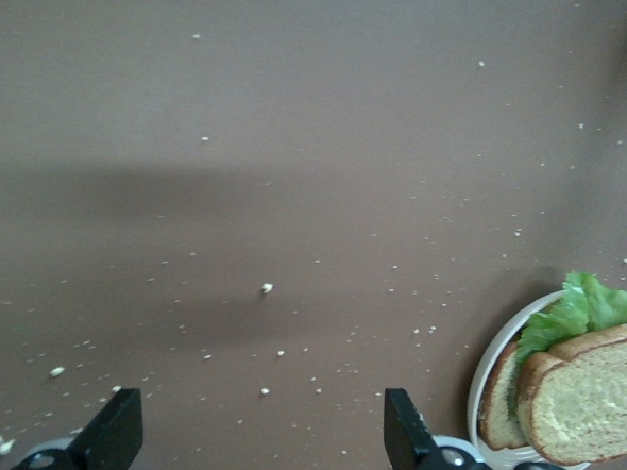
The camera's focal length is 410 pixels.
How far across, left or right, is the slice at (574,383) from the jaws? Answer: right 23.1 centimeters
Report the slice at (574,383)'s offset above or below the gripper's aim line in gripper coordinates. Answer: down 6.1 centimeters
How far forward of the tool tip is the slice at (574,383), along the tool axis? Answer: approx. 14.9 centimeters
